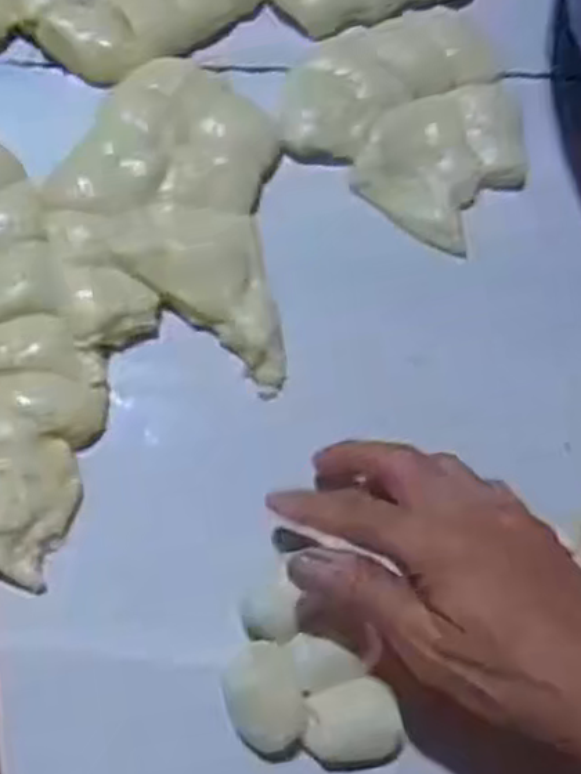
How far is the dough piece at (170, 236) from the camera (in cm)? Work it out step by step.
Edge pixels: (149, 63), (276, 390)
Actual span ≈ 16.8 cm
Span in the image = √((276 − 149)² + (390 − 63)²) = 351 px
Focal length ≈ 980 px
Depth = focal length × actual span / span in the image = 980 × 16.8 / 351 = 46.9 cm
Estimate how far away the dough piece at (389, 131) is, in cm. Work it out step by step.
Edge pixels: (317, 47), (523, 185)
Actual span ≈ 12.7 cm
Span in the image = √((523 − 317)² + (185 − 47)²) = 248 px
Depth = focal length × actual span / span in the image = 980 × 12.7 / 248 = 50.2 cm
